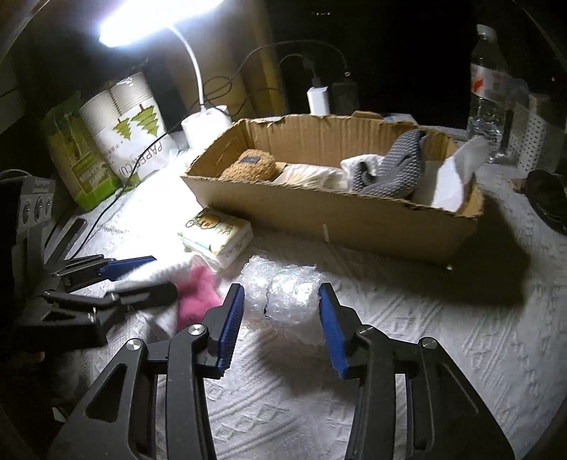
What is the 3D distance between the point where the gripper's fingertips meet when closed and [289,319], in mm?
29

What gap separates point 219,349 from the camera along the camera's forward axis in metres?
0.070

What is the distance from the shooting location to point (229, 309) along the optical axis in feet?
0.306

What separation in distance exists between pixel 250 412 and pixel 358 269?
13.6 centimetres

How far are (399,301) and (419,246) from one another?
0.142 feet

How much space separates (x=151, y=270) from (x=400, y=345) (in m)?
0.157

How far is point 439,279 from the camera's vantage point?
0.460 ft

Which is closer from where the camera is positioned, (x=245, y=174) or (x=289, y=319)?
(x=289, y=319)

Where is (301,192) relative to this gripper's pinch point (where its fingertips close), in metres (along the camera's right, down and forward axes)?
(0.013, -0.063, 0.014)

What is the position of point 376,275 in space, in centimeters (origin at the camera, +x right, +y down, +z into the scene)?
(7.5, 3.5, 15.8)

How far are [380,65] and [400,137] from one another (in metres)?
0.342

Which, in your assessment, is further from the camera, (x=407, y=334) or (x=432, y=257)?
(x=432, y=257)

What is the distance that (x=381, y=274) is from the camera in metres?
0.158

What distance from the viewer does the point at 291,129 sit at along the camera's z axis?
24.4 cm

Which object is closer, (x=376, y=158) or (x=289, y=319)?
(x=289, y=319)

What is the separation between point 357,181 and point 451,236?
10.0 cm

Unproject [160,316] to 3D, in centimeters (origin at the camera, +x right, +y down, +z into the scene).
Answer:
(-8.7, 6.1, 13.1)

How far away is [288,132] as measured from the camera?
24.9cm

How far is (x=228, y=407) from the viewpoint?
11.1cm

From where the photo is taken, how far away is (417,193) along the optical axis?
0.529 ft

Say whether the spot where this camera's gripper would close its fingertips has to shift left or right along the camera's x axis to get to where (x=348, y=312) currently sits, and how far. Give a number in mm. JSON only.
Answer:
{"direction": "right", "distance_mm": 29}

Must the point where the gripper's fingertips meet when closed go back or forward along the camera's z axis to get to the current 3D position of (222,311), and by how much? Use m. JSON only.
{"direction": "back", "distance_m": 0.038}

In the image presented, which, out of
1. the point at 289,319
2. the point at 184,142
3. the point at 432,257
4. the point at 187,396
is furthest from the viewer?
the point at 184,142

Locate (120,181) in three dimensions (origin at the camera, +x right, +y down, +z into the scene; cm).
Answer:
(-34.4, -10.7, 36.8)

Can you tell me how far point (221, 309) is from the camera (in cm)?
9.3

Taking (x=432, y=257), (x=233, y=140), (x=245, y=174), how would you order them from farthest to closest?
(x=233, y=140) → (x=245, y=174) → (x=432, y=257)

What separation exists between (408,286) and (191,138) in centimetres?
40.0
